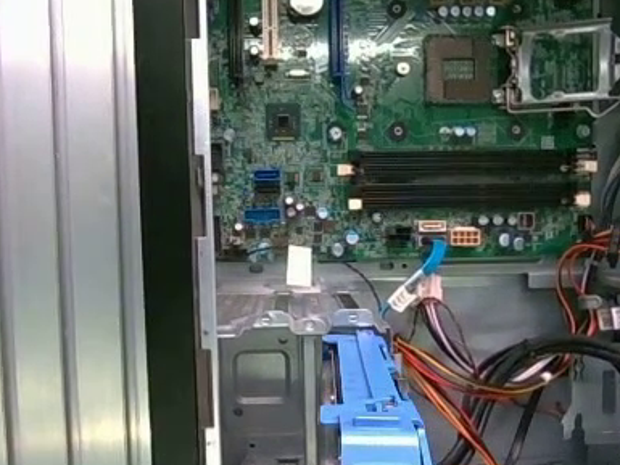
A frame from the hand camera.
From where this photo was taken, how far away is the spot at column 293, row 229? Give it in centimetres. That's 40.0 cm.
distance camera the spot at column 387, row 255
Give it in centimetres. 40.5 cm from the camera.
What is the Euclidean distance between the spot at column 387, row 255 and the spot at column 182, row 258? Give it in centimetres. About 18.8 cm apart.
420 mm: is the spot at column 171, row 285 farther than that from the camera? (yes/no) No.
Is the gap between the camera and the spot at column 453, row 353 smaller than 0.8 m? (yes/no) Yes.
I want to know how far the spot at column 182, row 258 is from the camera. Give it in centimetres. I'd say 24.4 cm.
